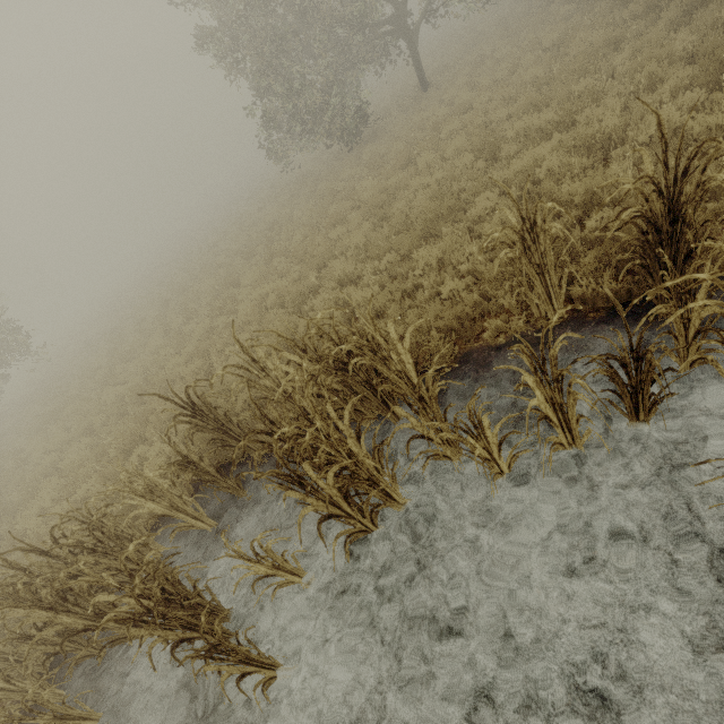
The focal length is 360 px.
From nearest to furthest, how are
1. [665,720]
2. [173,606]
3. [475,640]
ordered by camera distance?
[665,720]
[475,640]
[173,606]

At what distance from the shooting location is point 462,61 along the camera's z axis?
17156mm

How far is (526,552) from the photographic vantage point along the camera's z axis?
322cm

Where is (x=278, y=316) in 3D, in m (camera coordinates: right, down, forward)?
(-1.82, -1.00, 7.91)

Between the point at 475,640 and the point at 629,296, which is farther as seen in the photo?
the point at 629,296

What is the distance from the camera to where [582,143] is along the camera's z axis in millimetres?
6168

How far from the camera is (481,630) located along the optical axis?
3031 mm

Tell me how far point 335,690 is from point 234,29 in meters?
20.7

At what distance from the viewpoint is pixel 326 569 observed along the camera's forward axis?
412cm

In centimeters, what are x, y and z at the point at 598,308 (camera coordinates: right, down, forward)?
(282, -64, 431)

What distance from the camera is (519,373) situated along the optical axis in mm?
4359

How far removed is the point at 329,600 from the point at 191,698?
189cm

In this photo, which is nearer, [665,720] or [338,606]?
[665,720]

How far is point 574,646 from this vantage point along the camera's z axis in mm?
2686

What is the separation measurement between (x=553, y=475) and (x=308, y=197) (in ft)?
53.8

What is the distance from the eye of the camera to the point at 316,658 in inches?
141

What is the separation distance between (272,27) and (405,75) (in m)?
17.8

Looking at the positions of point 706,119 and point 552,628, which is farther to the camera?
point 706,119

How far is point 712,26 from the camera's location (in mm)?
6523

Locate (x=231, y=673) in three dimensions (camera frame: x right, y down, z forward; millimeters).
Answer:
(-1109, 2645, 3072)

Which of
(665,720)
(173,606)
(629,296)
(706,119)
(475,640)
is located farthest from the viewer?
(706,119)

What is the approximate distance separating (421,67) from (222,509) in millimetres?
19992

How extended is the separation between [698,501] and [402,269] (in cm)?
544
